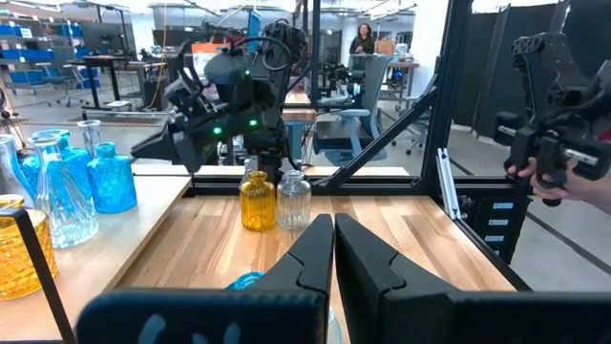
Q: If the picture were rotated 90 degrees clockwise, would the blue vase seen at <109, 168> appear below or above the amber vase seen at <258, 199>?
A: above
Q: If the blue vase seen at <109, 168> were mistakenly moved to exactly where the amber vase seen at <258, 199> is, would it shift to the left or right?
A: right
